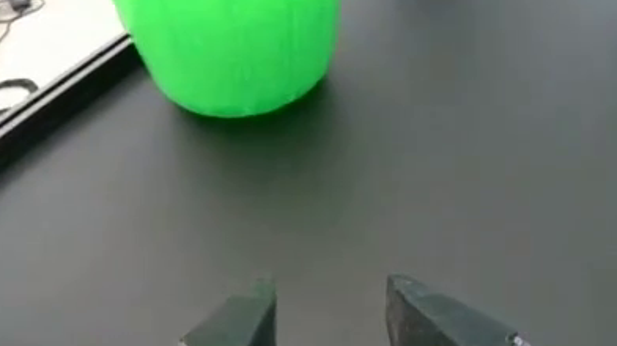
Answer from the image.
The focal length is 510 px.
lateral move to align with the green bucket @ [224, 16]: Left 3.9cm.
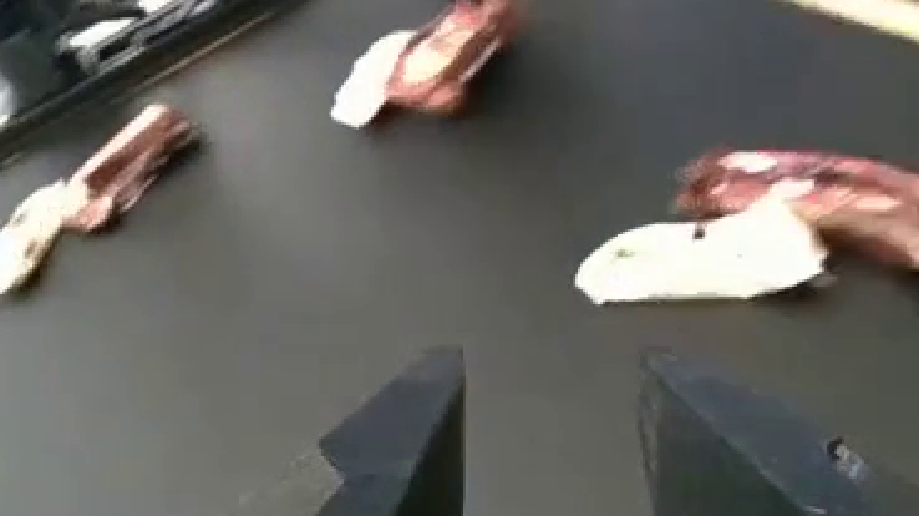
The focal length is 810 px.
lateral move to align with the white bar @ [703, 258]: Right 6.0cm.
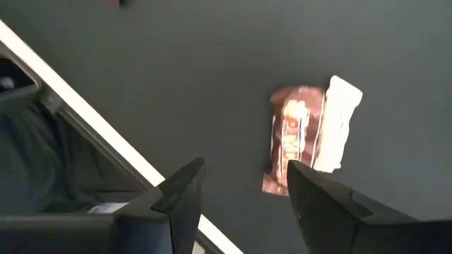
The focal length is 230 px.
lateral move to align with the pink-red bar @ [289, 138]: Right 3.8cm.
